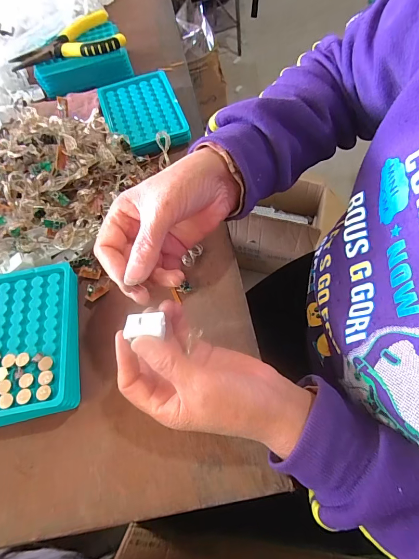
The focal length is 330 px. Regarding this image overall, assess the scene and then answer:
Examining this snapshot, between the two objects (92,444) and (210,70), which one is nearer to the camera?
(92,444)

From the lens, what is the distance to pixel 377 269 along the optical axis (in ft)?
0.843

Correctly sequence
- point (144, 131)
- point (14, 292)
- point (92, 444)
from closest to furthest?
point (92, 444), point (14, 292), point (144, 131)

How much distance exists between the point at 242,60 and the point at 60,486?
199.5 cm

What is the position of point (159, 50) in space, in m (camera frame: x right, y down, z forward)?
(-0.082, -0.372, 0.546)

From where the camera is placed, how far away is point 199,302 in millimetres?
317

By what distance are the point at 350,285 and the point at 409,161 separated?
101 mm

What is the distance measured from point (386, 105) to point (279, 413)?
26.6 centimetres

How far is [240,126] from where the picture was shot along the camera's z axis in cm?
27.3

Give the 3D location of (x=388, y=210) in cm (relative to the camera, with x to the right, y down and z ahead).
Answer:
(13.1, -5.0, 24.5)

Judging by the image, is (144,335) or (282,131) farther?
(282,131)

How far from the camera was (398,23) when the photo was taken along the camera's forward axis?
0.237 meters

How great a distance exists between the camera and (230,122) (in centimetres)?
28.3

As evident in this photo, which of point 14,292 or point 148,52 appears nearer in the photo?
point 14,292

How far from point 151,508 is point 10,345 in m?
0.175

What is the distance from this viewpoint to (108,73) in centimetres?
48.9

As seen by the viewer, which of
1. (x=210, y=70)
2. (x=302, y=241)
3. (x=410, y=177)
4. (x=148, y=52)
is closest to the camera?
(x=410, y=177)

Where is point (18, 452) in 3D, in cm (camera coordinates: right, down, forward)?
(-15.5, 14.0, 27.2)

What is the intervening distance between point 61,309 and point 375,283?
10.47 inches

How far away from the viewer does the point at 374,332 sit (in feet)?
0.770

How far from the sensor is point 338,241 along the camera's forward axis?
0.971ft

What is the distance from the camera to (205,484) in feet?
0.815

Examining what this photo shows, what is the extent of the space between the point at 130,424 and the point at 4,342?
131 millimetres
